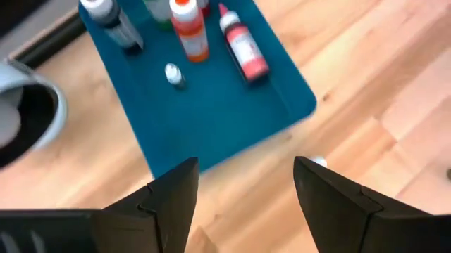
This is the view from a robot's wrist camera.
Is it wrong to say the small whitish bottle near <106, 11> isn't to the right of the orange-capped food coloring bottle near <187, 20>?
no
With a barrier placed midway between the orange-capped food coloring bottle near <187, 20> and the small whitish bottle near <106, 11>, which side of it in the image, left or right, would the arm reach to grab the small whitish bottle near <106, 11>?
left
